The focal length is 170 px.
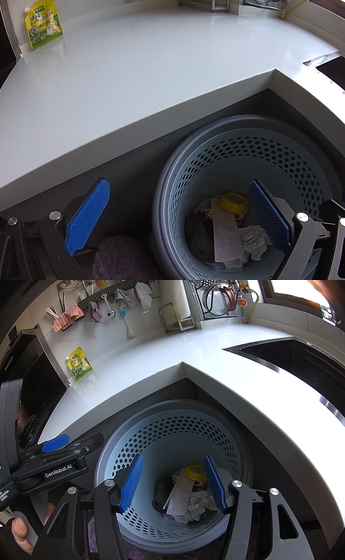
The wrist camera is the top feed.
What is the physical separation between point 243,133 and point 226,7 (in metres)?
0.51

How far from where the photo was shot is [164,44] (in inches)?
10.33

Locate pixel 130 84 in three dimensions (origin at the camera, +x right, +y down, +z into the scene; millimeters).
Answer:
(-49, -63, 189)

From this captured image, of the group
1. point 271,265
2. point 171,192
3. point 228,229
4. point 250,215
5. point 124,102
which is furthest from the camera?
point 250,215

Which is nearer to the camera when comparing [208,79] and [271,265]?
[208,79]

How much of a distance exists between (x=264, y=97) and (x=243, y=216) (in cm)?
27.7

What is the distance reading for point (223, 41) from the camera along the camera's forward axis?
268mm

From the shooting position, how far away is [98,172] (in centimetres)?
17.9

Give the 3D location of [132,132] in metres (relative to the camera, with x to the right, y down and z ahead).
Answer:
(-0.037, -0.007, 0.158)

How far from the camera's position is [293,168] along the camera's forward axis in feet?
0.82

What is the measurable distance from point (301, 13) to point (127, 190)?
892mm

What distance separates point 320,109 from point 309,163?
9.4cm

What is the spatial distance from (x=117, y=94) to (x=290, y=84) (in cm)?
23.2

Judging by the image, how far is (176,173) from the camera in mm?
203

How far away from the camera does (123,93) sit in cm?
17.9

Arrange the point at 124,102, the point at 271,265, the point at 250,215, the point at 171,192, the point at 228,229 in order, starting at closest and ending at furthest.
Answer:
the point at 124,102
the point at 171,192
the point at 271,265
the point at 228,229
the point at 250,215

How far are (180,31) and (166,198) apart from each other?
0.32 m

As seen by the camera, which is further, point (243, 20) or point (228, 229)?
point (243, 20)

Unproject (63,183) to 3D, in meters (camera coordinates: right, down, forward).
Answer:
(-0.117, 0.048, 0.155)

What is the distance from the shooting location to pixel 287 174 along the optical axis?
0.27m

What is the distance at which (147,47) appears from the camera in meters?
0.26

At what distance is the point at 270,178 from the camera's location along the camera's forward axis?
0.981 ft

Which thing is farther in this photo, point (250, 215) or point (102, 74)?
point (250, 215)
